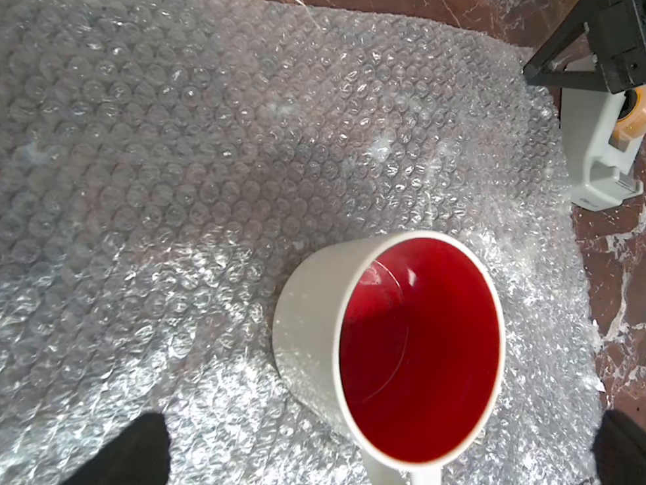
1. In the left-right direction, how far is the bubble wrap seen at (x=59, y=166) from the fingers? Measure in cm. Round it. Spell it out.
fourteen centimetres to the left
2. How much more must the gripper move forward for its fingers to be level with the bubble wrap seen at (x=59, y=166)? Measure in cm. Round it. Spell it out.
eleven centimetres
3. How far forward, along the gripper's axis, is the white mug seen at (x=395, y=337) from the tips of the jaws? Measure in cm. Round it. Spell it out.
twelve centimetres
